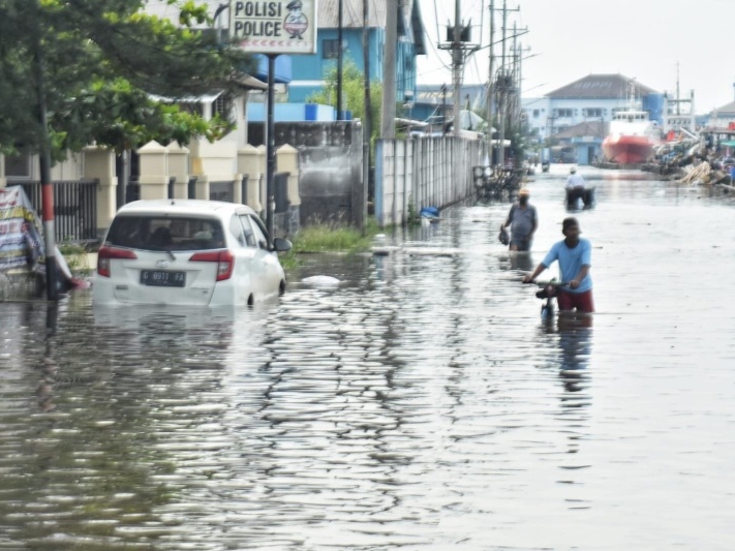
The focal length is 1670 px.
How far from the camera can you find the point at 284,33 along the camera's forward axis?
3064cm

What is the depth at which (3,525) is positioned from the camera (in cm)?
825

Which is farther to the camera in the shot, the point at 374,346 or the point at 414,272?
the point at 414,272

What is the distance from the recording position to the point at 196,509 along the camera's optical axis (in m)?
8.68

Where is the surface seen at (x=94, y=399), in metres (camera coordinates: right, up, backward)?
(-2.12, -0.96, -12.94)

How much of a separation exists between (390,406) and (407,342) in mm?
4695

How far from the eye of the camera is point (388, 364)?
15.3m

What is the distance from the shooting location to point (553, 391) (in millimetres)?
13537

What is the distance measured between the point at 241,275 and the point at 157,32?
3.48 m

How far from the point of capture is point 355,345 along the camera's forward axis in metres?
16.9

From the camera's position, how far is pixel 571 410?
1240cm

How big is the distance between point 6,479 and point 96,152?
1807cm

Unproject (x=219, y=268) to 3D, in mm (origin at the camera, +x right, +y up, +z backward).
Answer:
(-1722, 84, -19409)

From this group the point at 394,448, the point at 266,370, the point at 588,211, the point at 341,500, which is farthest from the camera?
the point at 588,211

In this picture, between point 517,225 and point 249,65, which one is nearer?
point 249,65

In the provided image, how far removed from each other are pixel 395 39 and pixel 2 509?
35.0m

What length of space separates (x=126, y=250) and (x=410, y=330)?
3452mm

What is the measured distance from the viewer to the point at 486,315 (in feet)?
67.6

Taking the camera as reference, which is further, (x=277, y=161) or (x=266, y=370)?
(x=277, y=161)

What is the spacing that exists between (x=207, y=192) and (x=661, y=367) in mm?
17807

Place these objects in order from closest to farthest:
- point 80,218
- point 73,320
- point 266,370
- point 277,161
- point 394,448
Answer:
point 394,448
point 266,370
point 73,320
point 80,218
point 277,161

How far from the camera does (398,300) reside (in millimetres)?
22843

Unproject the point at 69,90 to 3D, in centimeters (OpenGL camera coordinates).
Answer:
(-387, 241, -2168)
